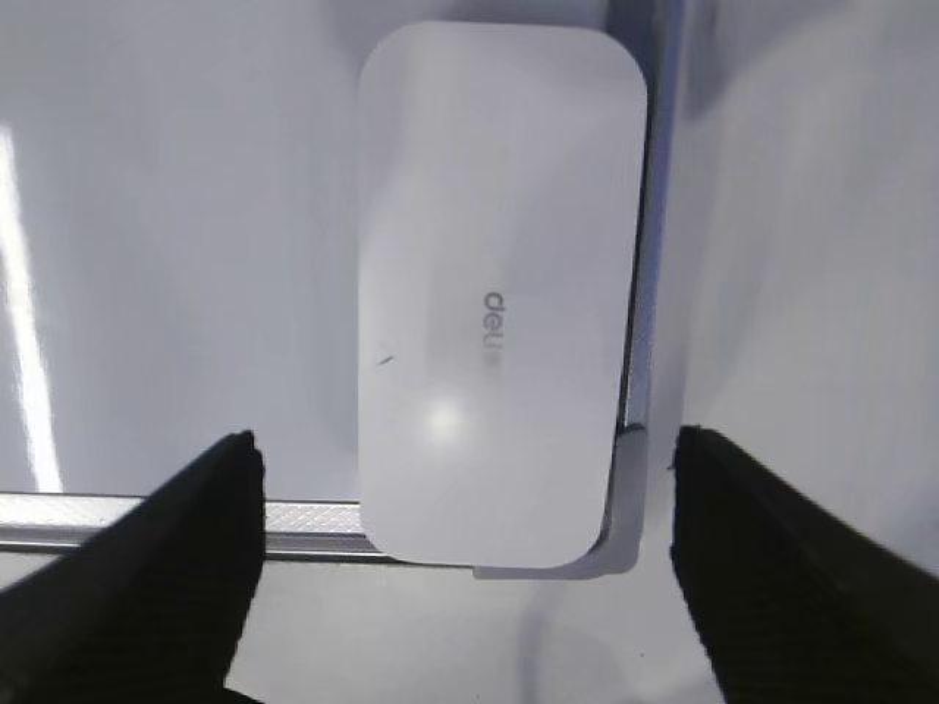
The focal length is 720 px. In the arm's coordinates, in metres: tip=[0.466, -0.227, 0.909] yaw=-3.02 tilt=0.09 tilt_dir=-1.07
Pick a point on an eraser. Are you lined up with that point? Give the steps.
Eraser: pixel (499, 294)
Spot straight below the gripper: (468, 370)
Offset right in the picture: about 0.007 m
Offset up in the picture: about 0.018 m
Picture right, in the arm's axes = (cos(yaw), sin(yaw)) = (cos(-3.02), sin(-3.02)) = (-0.993, -0.121)
Picture up, in the arm's axes = (-sin(yaw), cos(yaw)) = (0.121, -0.993)
Move = offset right * picture right + offset up * picture up = 0.007 * (-0.993, -0.121) + 0.018 * (0.121, -0.993) = (-0.005, -0.019) m
New position = tip + move = (0.466, -0.227) + (-0.005, -0.019) = (0.461, -0.246) m
Distance to move = sqrt((-0.005)^2 + (-0.019)^2) = 0.01965 m
Lined up (within 0.02 m)? 0.01965 < 0.02, so yes
